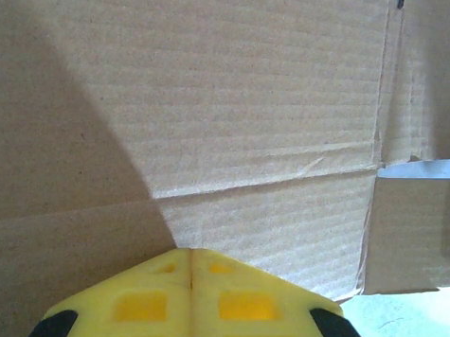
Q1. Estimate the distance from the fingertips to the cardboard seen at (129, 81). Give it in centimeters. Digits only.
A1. 4.9

